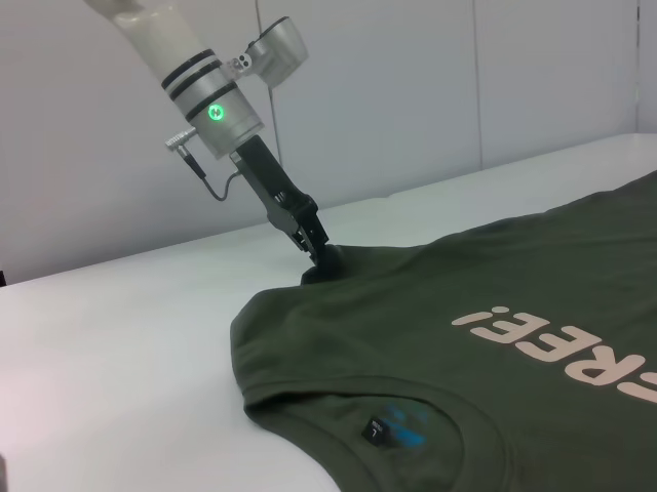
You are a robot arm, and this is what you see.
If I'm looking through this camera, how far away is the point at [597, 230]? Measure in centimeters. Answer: roughly 67.1 cm
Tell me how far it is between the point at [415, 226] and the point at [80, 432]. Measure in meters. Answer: roughly 0.495 m
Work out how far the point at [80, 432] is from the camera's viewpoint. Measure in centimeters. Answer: roughly 40.9 cm
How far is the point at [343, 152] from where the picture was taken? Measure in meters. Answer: roughly 0.988 m
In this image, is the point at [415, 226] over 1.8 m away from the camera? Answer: no
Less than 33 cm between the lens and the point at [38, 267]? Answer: no
